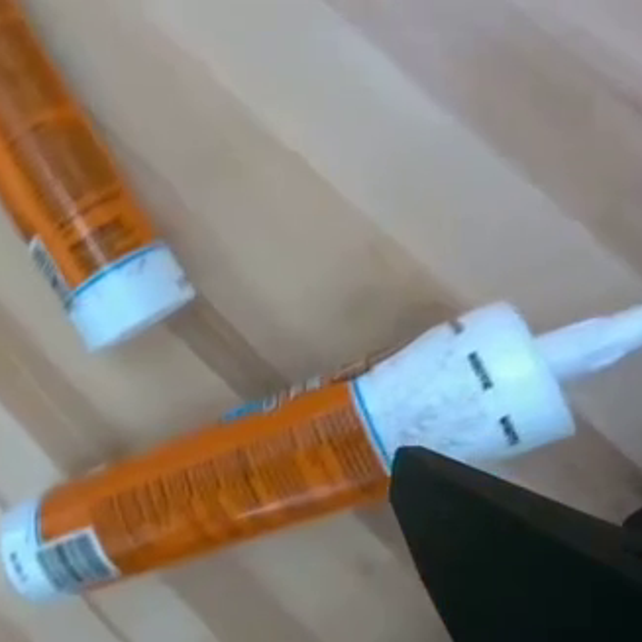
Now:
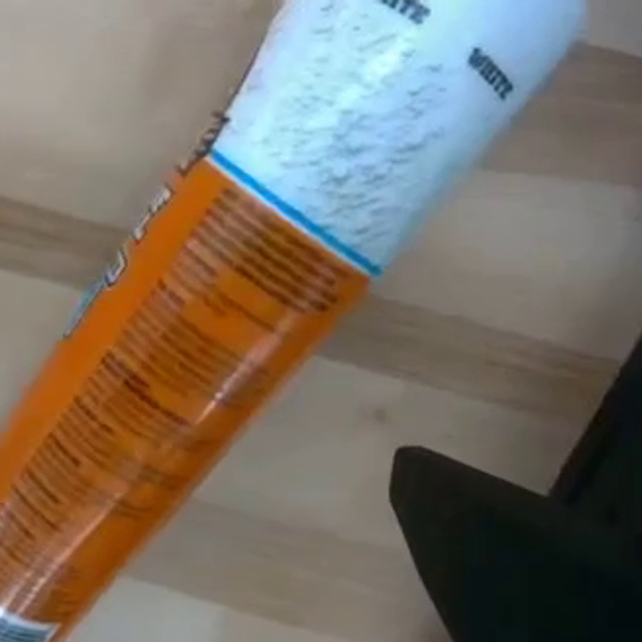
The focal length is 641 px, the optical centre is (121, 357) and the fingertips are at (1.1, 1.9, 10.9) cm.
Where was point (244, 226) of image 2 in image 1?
[348, 427]
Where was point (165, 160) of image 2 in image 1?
[330, 359]
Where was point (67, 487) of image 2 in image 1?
[177, 500]
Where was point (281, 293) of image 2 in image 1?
[347, 471]
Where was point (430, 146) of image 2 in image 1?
[462, 447]
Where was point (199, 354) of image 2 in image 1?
[289, 476]
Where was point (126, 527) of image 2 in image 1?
[190, 541]
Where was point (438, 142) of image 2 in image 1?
[467, 447]
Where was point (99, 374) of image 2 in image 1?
[231, 455]
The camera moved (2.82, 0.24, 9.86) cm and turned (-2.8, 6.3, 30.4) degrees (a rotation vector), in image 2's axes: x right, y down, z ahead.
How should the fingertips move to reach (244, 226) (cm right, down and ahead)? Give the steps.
Match in image 1: (348, 427)
Lens distortion: small
With the camera's turn undone = (348, 427) rotated by (2.8, -6.3, -30.4) degrees = (270, 293)
Parallax in y = 293 − 226 = 67 px
Pixels from centre = 293 − 357 = -64 px
Depth = (focal length × move down − pixels from centre × move ahead) / parallax = (641 × 0.24 − (-64) × 9.86) / 67 = (153.84 − (-631.04)) / 67 = 784.88 / 67 = 11.7 cm
Right of the camera = (x − centre x) × depth / focal length = (244 − 121) × 11.7 / 641 = 2.2 cm
Down from the camera = (y − centre y) × depth / focal length = (226 − 357) × 11.7 / 641 = -2.4 cm
Offset = (right, down, depth) − fingertips = (2.2, -2.4, 11.7) − (1.1, 1.9, 10.9) = (1.1, -4.3, 0.8) cm
Between the fingers? no
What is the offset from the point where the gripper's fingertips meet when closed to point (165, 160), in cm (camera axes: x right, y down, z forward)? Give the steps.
Match in image 1: (330, 359)
Lens distortion: small
With the camera's turn undone = (330, 359) rotated by (2.8, -6.3, -30.4) degrees = (224, 244)
Parallax in y = 244 − 160 = 84 px
Pixels from centre = 244 − 357 = -113 px
Depth = (focal length × move down − pixels from centre × move ahead) / parallax = (641 × 0.24 − (-113) × 9.86) / 84 = (153.84 − (-1114.18)) / 84 = 1268.02 / 84 = 15.1 cm
Right of the camera = (x − centre x) × depth / focal length = (165 − 121) × 15.1 / 641 = 1.0 cm
Down from the camera = (y − centre y) × depth / focal length = (160 − 357) × 15.1 / 641 = -4.6 cm
Offset = (right, down, depth) − fingertips = (1.0, -4.6, 15.1) − (1.1, 1.9, 10.9) = (-0.1, -6.5, 4.2) cm
Between the fingers? no
